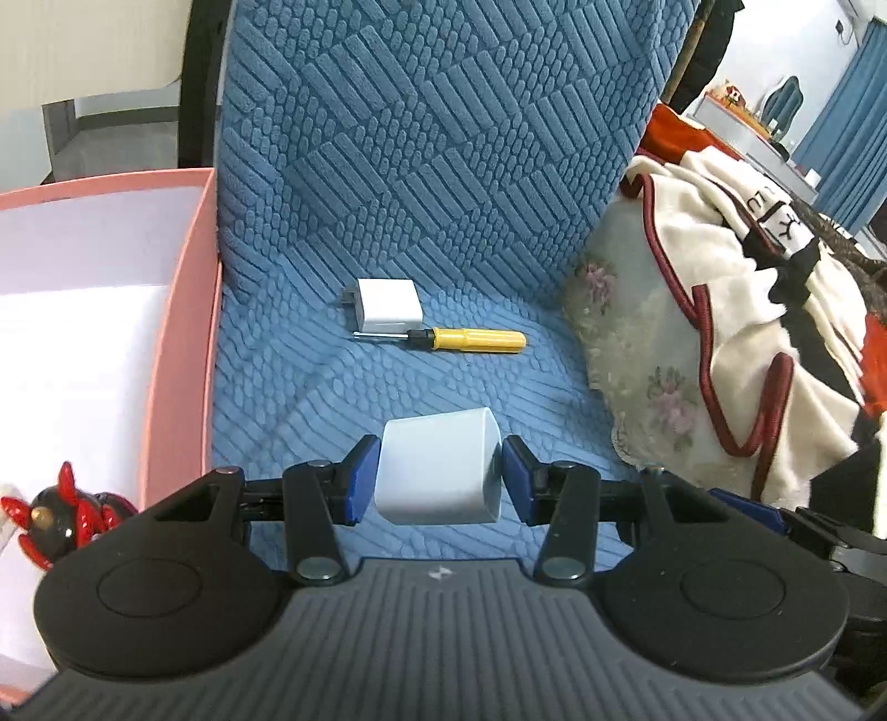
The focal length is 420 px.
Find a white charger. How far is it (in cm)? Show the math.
Pixel: (386, 304)
Endpoints: (355, 306), (420, 306)
Apparent size = 420 − 355 = 65 px
Real size ≈ 5.9 cm
Distance = focal length × real size / apparent size = 420 × 5.9 / 65 = 38.1 cm
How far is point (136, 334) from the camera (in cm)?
29.4
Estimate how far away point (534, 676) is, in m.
0.040
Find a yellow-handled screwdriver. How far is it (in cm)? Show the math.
Pixel: (429, 339)
Endpoints: (354, 336), (526, 342)
Apparent size = √((526 − 354)² + (342 − 336)²) = 172 px
Real size ≈ 16.7 cm
Distance = focal length × real size / apparent size = 420 × 16.7 / 172 = 40.8 cm
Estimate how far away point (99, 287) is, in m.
0.305
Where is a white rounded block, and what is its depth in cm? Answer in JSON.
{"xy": [438, 464], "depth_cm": 13.2}
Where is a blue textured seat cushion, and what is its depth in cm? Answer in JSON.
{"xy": [454, 146], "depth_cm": 32.9}
